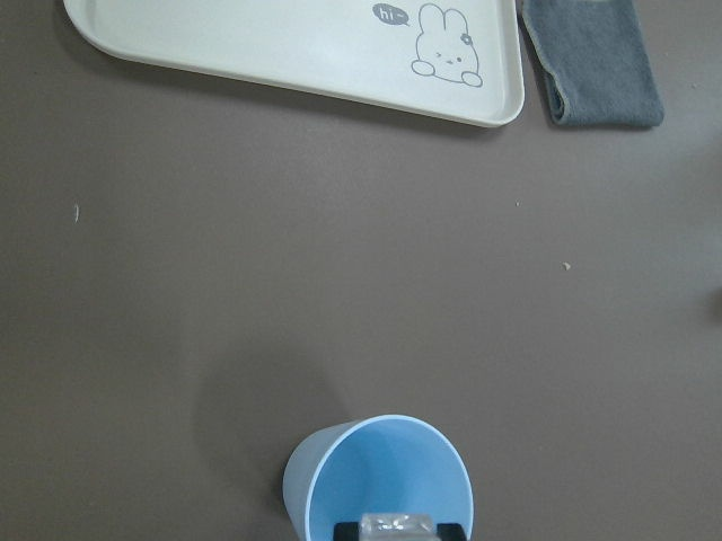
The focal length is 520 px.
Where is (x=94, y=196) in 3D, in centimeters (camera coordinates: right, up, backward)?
(-14.1, 4.1, -27.7)

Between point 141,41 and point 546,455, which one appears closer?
point 141,41

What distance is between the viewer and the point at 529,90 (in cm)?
41.3

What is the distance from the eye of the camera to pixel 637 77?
0.452 m

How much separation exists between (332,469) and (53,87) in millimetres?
256

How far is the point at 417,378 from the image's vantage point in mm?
325

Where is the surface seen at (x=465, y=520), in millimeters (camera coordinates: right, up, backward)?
(46, -109, -231)

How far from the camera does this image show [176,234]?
288mm

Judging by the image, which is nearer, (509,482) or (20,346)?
(20,346)

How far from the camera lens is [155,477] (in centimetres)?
26.0

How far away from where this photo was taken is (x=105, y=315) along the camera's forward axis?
26.7cm

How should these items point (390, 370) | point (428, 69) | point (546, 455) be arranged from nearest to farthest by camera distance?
1. point (390, 370)
2. point (546, 455)
3. point (428, 69)

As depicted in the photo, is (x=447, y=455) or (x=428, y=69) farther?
(x=428, y=69)

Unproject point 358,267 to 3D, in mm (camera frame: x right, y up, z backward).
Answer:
(-2, 4, -325)

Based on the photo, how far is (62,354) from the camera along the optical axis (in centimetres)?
25.6

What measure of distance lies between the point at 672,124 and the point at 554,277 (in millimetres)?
217

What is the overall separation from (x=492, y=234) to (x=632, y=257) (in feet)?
0.435

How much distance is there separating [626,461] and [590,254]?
5.98 inches

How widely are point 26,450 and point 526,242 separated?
32.4 cm

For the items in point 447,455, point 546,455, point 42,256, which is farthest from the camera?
point 546,455

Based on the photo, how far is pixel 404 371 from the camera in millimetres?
322

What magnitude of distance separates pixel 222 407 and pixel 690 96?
1.638ft

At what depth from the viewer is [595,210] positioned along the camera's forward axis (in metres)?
0.413
